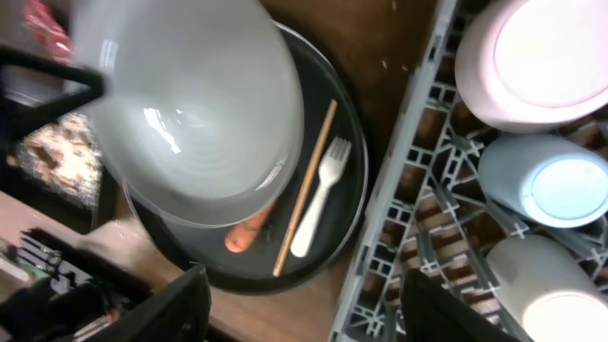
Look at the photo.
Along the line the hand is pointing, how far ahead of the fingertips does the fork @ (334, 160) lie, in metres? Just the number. 0.260
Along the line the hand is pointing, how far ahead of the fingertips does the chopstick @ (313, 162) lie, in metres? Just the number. 0.269
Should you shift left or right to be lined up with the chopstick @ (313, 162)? right
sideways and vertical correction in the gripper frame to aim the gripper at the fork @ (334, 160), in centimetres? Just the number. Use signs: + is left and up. (-3.7, -6.7)
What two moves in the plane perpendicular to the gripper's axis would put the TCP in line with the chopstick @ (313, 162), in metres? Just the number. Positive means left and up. (-0.013, -0.074)
